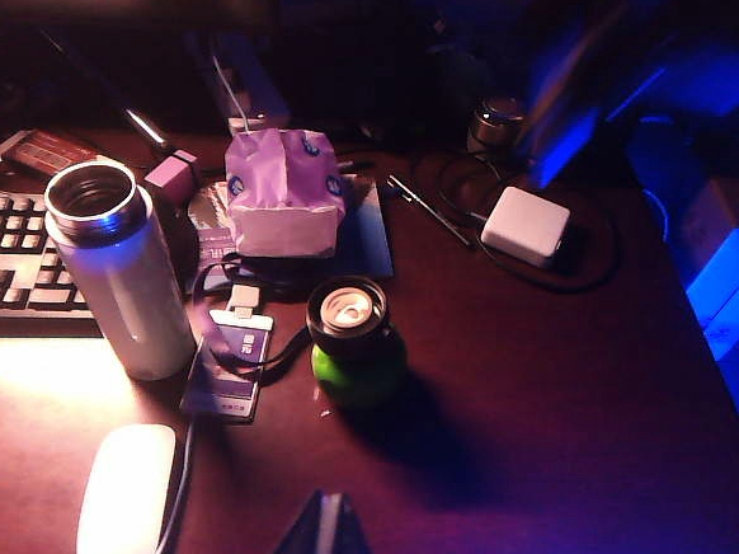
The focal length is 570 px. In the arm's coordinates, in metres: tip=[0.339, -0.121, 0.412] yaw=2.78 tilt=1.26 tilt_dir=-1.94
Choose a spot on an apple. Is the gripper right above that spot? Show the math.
Apple: pixel (359, 375)
Spot straight below the gripper: below the picture
Error right in the picture ≈ -0.004 m
Error up in the picture ≈ 0.214 m
Picture right, in the arm's axes = (cos(yaw), sin(yaw)) = (cos(2.78), sin(2.78)) = (-0.935, 0.354)
Picture up, in the arm's axes = (-sin(yaw), cos(yaw)) = (-0.354, -0.935)
Move = error right × picture right + error up × picture up = -0.004 × (-0.935, 0.354) + 0.214 × (-0.354, -0.935) = (-0.072, -0.202) m
New position = tip + move = (0.339, -0.121) + (-0.072, -0.202) = (0.267, -0.323) m
Length of the move = √((-0.072)² + (-0.202)²) = 0.214 m
Lined up (within 0.02 m)? 0.214 ≥ 0.02, so no
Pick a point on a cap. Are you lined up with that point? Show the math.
Cap: pixel (346, 315)
Spot straight below the gripper: below the picture
Error right in the picture ≈ -0.015 m
Error up in the picture ≈ 0.236 m
Picture right, in the arm's axes = (cos(yaw), sin(yaw)) = (cos(2.78), sin(2.78)) = (-0.935, 0.354)
Picture up, in the arm's axes = (-sin(yaw), cos(yaw)) = (-0.354, -0.935)
Move = error right × picture right + error up × picture up = -0.015 × (-0.935, 0.354) + 0.236 × (-0.354, -0.935) = (-0.070, -0.226) m
New position = tip + move = (0.339, -0.121) + (-0.070, -0.226) = (0.269, -0.347) m
Length of the move = √((-0.070)² + (-0.226)²) = 0.237 m
Lined up (within 0.02 m)? 0.237 ≥ 0.02, so no
